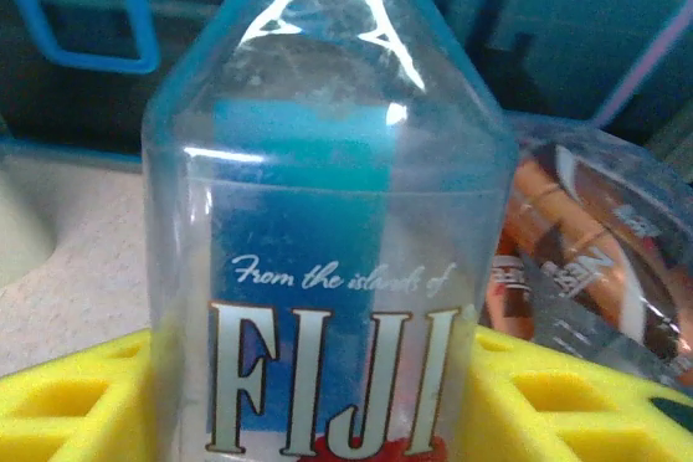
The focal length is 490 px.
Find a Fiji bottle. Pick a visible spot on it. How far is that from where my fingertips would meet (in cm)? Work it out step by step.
Where the fingertips would meet: at (304, 349), depth: about 9.3 cm
Fiji bottle: at (326, 175), depth: about 6.0 cm
Ahead = object depth - fingertip depth = 6.0 - 9.3 = -3.3 cm
Right of the fingertips: about 0.2 cm
Down from the fingertips: about -3.4 cm
Distance = sqrt(ahead^2 + right^2 + down^2) = sqrt((-3.3)^2 + 0.2^2 + (-3.4)^2) = 4.7 cm
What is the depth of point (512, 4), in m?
0.404
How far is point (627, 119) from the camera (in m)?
0.480
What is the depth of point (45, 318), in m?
0.511
